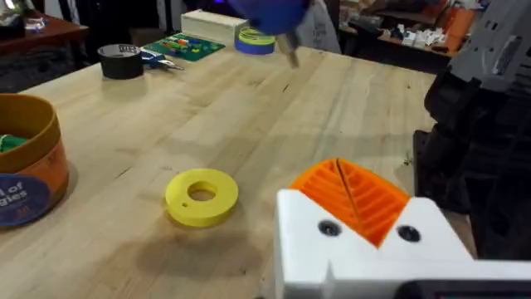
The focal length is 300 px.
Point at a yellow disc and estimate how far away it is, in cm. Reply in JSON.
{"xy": [196, 213], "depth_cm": 34.5}
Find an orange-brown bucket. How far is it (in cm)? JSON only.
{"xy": [34, 165], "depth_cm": 29.9}
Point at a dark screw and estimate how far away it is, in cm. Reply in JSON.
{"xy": [408, 232], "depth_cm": 11.5}
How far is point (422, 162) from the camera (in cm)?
46.7
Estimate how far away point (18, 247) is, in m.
0.31
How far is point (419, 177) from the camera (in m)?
0.45
